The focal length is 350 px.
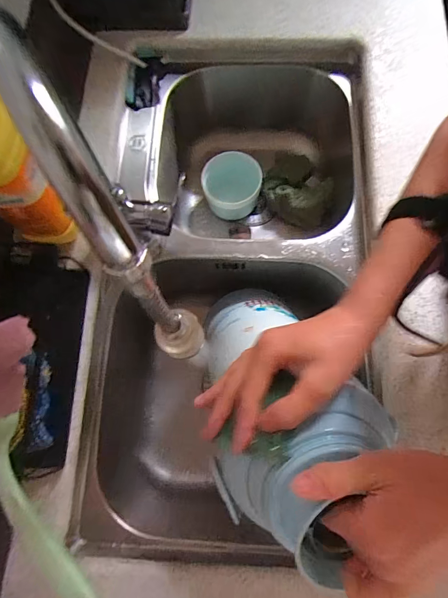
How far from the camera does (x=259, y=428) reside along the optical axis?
26.4cm

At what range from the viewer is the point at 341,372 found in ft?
0.830

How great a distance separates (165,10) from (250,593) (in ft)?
2.802

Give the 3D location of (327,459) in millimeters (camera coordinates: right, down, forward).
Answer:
(73, 112, 246)

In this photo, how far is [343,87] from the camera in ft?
1.907

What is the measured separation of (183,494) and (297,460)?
0.380m

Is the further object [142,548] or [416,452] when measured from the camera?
[142,548]

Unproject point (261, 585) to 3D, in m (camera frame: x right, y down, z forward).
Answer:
(0.039, 0.295, 0.362)

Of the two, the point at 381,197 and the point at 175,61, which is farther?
the point at 175,61

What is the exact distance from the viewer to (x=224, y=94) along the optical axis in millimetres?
602

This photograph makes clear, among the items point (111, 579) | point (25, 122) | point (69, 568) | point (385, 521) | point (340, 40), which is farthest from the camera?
point (340, 40)

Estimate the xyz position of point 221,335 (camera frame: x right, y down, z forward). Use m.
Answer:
(-0.003, 0.049, 0.467)

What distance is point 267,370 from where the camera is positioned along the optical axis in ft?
0.878

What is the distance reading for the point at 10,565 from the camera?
37.6 cm

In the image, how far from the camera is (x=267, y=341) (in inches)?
10.83

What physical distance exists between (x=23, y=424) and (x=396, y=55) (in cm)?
69.0

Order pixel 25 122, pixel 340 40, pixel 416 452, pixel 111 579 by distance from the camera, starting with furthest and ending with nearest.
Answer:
pixel 340 40, pixel 111 579, pixel 416 452, pixel 25 122

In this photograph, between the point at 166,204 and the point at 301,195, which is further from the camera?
the point at 301,195

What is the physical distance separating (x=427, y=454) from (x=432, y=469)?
0.012 metres

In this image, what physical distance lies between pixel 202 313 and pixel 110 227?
1.453 feet

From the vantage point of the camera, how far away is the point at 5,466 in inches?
12.29

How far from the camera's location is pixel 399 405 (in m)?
0.404

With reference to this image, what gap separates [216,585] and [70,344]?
301mm
